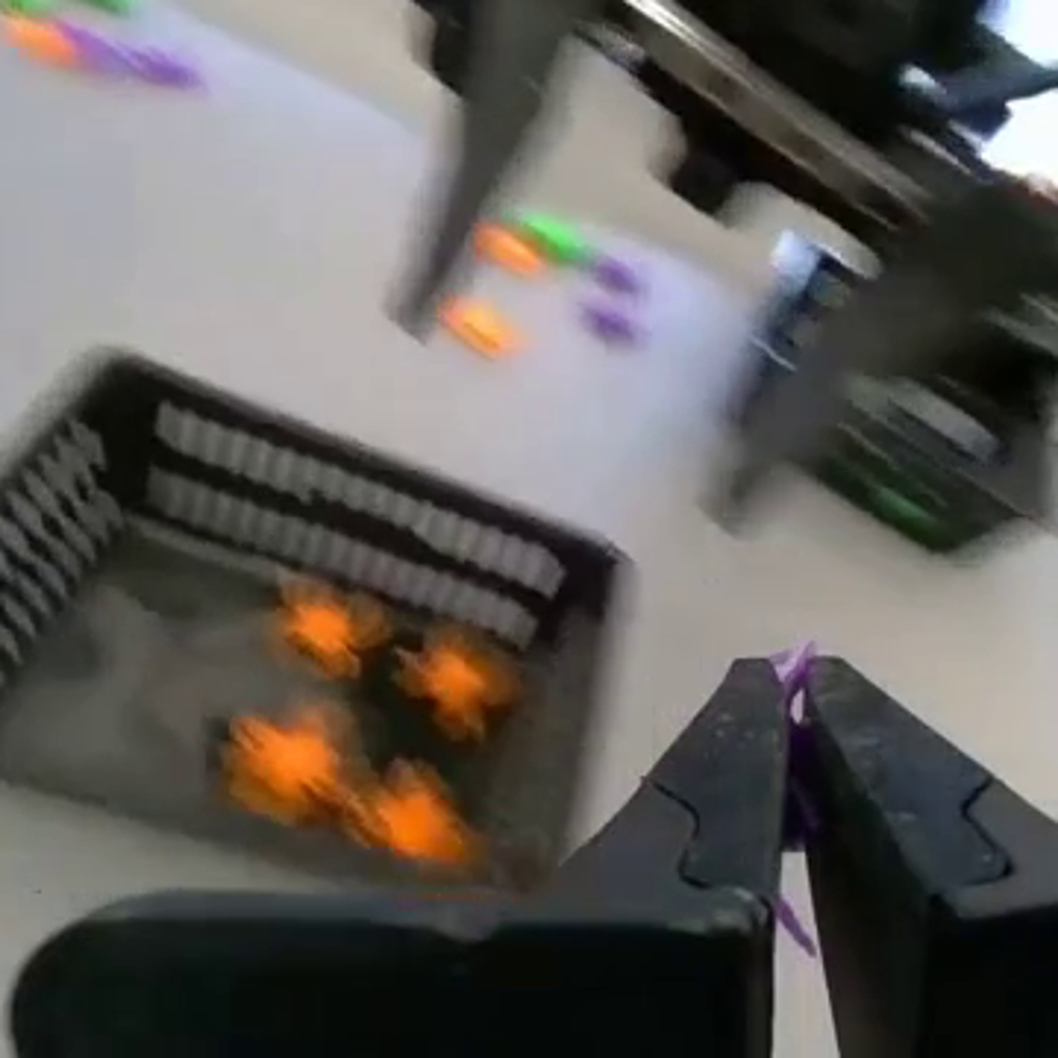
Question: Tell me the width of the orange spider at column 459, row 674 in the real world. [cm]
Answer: 2.8

